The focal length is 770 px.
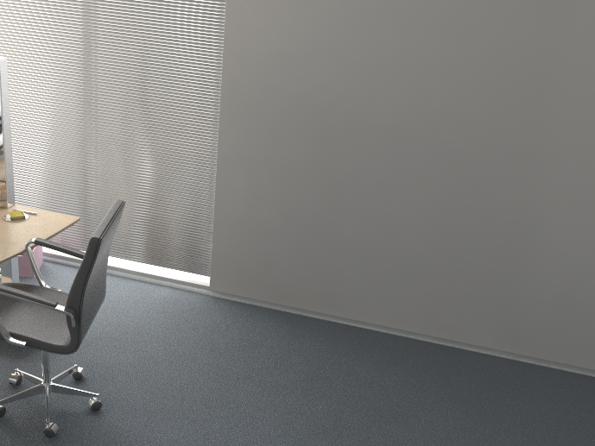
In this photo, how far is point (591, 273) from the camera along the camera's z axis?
4.44 m

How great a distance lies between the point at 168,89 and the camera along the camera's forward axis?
15.6ft

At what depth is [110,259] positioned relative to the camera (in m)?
5.34

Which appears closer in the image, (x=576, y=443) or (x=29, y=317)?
(x=29, y=317)

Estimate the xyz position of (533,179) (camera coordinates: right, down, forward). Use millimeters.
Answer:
(1309, -238, 4340)

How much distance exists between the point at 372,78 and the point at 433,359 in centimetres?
170

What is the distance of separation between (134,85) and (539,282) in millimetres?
2740

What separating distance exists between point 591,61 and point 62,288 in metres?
3.44

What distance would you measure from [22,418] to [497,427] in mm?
2423

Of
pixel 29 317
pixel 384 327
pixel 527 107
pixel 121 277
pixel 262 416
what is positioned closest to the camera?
pixel 29 317

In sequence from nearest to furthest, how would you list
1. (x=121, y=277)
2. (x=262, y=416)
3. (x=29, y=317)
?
1. (x=29, y=317)
2. (x=262, y=416)
3. (x=121, y=277)

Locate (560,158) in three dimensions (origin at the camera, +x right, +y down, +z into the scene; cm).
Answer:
(143, -35, 427)

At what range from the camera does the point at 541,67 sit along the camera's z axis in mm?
4135

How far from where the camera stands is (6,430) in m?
3.58

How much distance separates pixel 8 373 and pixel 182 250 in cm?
149

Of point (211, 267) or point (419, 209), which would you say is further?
point (211, 267)

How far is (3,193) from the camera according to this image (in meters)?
4.22

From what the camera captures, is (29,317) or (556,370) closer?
(29,317)

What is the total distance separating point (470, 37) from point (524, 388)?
1987 mm

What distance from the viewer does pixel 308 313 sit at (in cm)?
495

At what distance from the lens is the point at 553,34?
13.3ft

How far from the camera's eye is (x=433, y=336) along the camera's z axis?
481 centimetres

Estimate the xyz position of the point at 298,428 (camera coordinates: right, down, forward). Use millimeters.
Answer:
(4, 1038, 3839)
